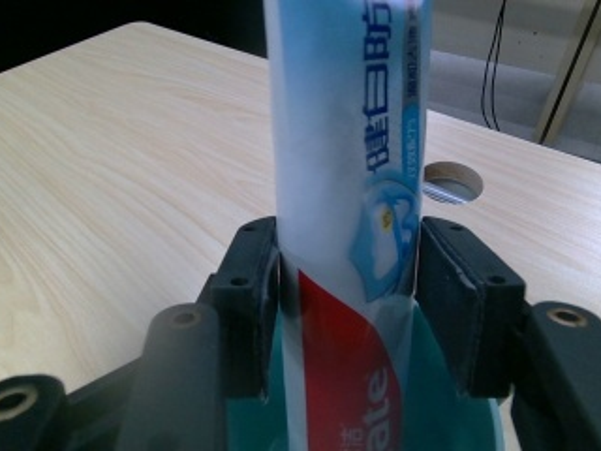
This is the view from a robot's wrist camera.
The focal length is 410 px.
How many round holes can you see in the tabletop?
One

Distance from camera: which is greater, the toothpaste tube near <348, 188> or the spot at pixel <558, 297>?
It would be the spot at pixel <558, 297>.

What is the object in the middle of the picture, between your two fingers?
A toothpaste tube

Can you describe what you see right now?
My two black gripper fingers are on either side of a white, blue and red toothpaste tube, with a teal object below it and a light wood-grain tabletop behind.

